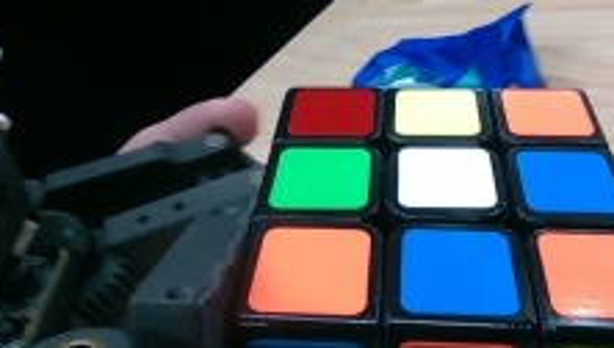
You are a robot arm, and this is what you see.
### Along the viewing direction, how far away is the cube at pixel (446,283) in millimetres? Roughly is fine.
About 74 millimetres.

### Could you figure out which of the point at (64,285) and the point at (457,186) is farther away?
The point at (64,285).

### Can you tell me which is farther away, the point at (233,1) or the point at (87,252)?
The point at (233,1).

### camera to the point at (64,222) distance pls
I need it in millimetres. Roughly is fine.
About 164 millimetres.

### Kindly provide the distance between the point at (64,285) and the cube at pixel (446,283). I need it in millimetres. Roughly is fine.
About 113 millimetres.

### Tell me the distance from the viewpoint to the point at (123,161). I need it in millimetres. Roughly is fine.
About 178 millimetres.

